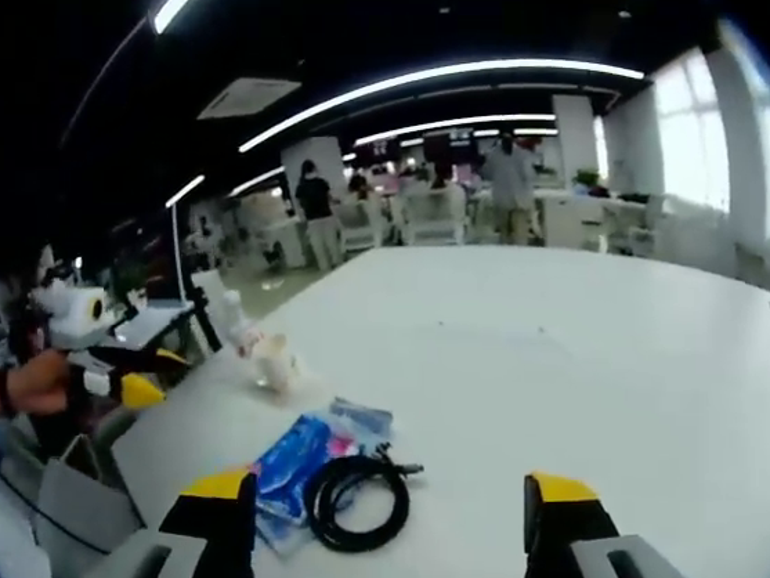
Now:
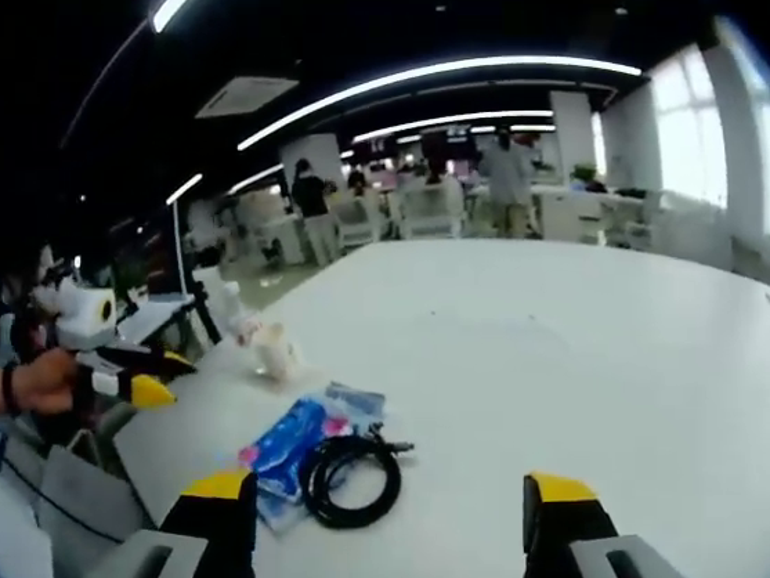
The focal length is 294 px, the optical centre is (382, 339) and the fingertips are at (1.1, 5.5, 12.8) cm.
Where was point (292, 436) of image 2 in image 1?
[295, 454]
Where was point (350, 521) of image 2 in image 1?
[357, 545]
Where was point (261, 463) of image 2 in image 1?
[265, 483]
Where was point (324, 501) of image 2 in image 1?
[329, 524]
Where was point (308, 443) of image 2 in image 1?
[313, 463]
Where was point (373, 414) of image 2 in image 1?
[381, 433]
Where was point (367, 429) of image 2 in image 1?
[374, 449]
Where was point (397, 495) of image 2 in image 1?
[406, 519]
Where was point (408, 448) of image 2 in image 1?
[417, 470]
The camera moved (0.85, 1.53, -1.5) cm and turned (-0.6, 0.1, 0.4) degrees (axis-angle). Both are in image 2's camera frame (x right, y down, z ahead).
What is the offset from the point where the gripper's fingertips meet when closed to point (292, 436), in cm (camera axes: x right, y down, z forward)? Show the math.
Same point in image 1: (295, 454)
Lens distortion: too large to triangulate
Depth by eye: about 33.5 cm
Right of the camera: about -11.1 cm
Down from the camera: about 12.0 cm
Offset = (right, down, depth) - fingertips = (-11.1, 12.0, 33.5) - (1.1, 5.5, 12.8) = (-12.2, 6.5, 20.7) cm
Between the fingers? no
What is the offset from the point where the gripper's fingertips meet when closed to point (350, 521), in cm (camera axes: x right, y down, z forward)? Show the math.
Same point in image 1: (357, 545)
Lens distortion: too large to triangulate
Depth by eye: about 24.6 cm
Right of the camera: about -3.2 cm
Down from the camera: about 17.9 cm
Offset = (right, down, depth) - fingertips = (-3.2, 17.9, 24.6) - (1.1, 5.5, 12.8) = (-4.3, 12.4, 11.8) cm
Between the fingers? no
